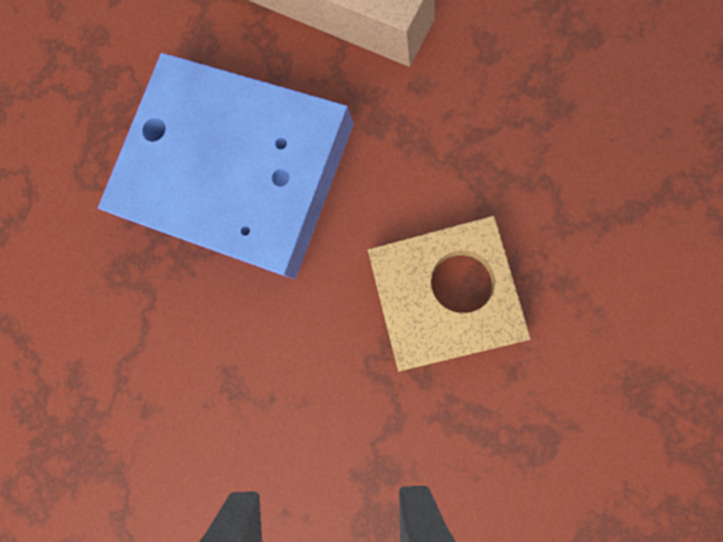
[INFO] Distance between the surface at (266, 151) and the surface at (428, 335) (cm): 16
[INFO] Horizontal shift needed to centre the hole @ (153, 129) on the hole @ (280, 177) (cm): 10
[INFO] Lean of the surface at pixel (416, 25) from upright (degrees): 1
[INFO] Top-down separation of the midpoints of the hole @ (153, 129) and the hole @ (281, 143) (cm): 9
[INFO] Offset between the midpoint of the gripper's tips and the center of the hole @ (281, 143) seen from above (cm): 19
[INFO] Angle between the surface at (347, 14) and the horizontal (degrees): 89
